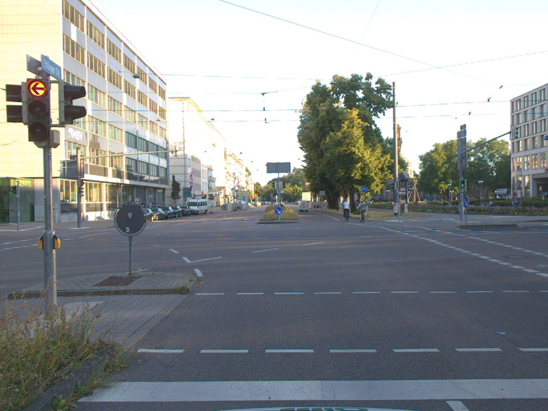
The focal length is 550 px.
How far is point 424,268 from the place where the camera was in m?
13.2

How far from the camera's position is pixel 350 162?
58.7 m

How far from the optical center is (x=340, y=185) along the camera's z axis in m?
73.1

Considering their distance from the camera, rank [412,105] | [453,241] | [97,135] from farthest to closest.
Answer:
[97,135] → [412,105] → [453,241]

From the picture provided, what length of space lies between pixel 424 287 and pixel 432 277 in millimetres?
1426

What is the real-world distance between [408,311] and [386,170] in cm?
5410

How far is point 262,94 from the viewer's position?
21367 millimetres

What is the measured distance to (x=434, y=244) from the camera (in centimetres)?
1886

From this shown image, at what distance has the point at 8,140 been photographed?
5328 centimetres

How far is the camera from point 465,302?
28.8 ft

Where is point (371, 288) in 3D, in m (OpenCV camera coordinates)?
(1.80, 1.47, 10.20)

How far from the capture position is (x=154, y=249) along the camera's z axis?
61.4ft

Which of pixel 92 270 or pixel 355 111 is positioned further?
pixel 355 111

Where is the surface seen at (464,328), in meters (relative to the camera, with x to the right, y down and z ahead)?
(2.43, 1.50, 6.98)

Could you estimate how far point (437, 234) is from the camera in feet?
75.7

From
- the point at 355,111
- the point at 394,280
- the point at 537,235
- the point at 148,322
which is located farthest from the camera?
the point at 355,111

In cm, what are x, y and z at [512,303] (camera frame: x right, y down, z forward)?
(378, 149, 863)

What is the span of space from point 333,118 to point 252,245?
4970 centimetres

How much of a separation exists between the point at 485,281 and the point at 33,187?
50609 mm

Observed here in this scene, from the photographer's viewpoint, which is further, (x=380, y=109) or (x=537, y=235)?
(x=380, y=109)

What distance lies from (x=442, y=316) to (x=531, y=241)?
1339 cm

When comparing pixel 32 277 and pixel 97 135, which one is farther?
pixel 97 135

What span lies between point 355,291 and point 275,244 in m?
10.0
